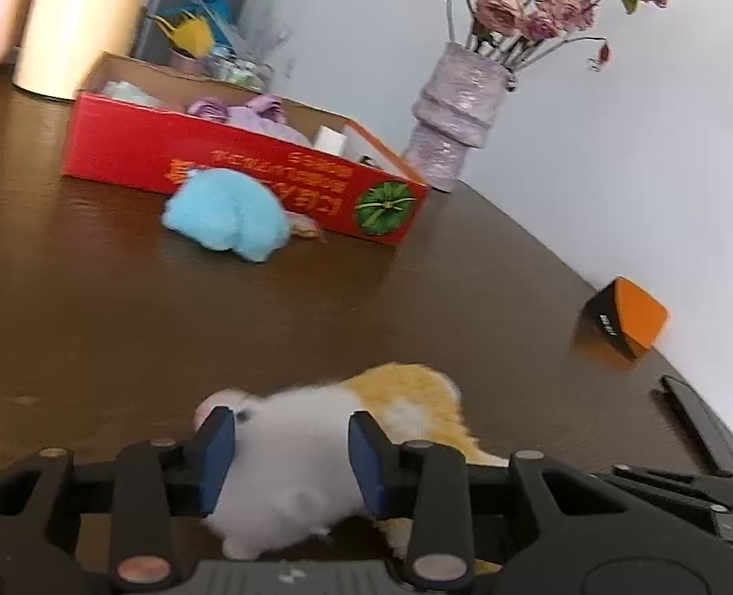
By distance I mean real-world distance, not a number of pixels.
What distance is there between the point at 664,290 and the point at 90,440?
77.3cm

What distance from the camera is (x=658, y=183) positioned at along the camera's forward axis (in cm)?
70.2

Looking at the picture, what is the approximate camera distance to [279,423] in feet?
0.550

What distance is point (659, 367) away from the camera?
0.610 metres

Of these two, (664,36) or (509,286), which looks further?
(664,36)

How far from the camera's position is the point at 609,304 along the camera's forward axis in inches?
24.59

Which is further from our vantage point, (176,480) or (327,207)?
(327,207)

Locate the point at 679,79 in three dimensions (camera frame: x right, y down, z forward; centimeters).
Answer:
(52.6, -34.8, 65.7)

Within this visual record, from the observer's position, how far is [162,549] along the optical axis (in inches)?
2.37

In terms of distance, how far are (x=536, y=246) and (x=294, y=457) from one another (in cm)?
74.9

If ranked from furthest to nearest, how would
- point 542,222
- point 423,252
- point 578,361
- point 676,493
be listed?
point 542,222, point 423,252, point 578,361, point 676,493

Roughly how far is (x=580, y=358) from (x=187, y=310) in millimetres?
393

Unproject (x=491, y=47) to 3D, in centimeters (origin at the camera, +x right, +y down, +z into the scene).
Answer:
(21.4, -40.2, 73.7)

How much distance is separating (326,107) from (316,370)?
1.564m

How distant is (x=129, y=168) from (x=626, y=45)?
33.05 inches

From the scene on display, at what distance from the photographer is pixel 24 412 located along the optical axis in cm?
16.8

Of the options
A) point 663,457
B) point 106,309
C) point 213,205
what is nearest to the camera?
point 106,309

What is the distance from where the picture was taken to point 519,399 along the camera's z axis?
0.363 metres

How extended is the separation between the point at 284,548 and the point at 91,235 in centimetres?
23.4

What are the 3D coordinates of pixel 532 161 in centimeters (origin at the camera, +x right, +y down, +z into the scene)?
(32.9, -26.2, 93.0)

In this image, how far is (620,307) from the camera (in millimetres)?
629

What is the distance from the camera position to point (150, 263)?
298 millimetres

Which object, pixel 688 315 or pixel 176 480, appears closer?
pixel 176 480
